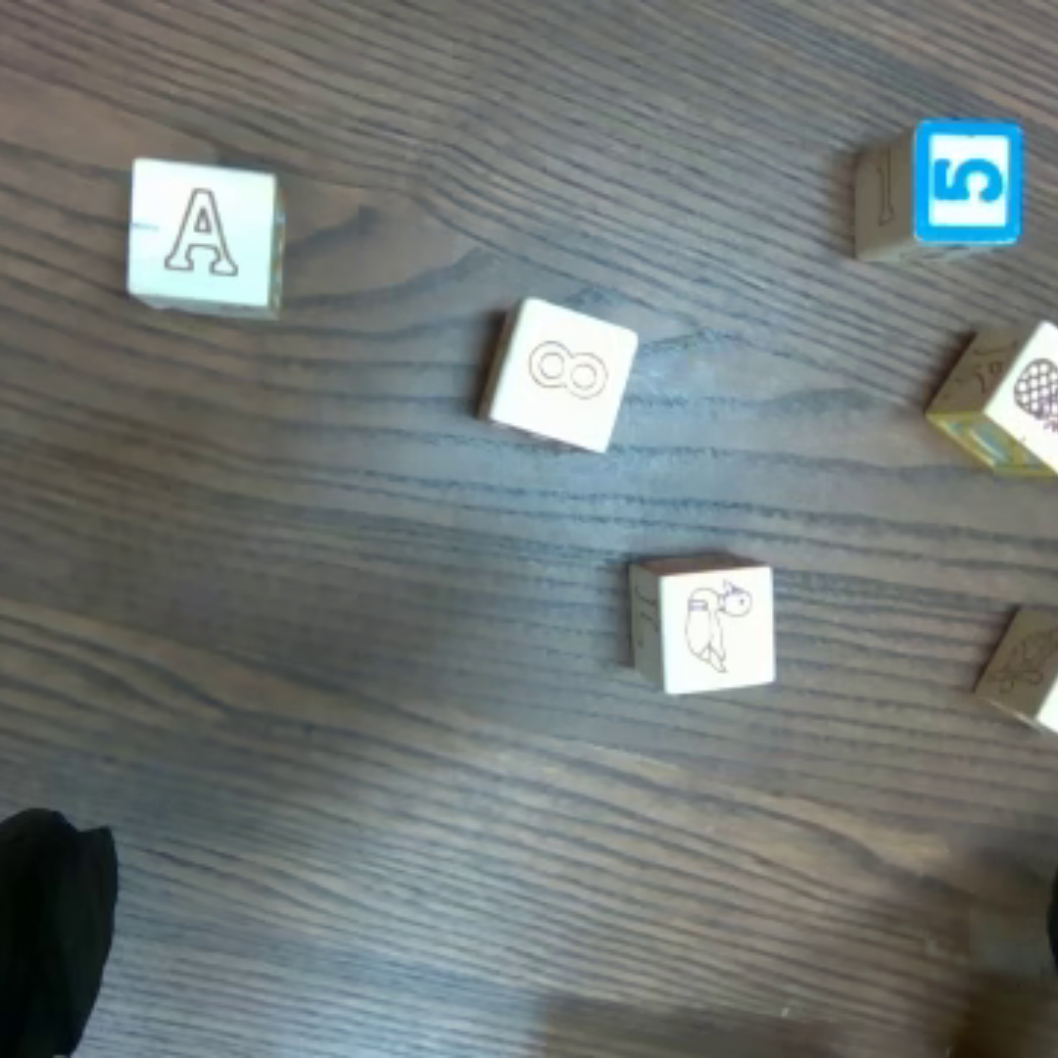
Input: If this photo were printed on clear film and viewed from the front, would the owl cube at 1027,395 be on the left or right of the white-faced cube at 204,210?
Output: Right
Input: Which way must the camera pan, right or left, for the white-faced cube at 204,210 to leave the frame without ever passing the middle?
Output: Right
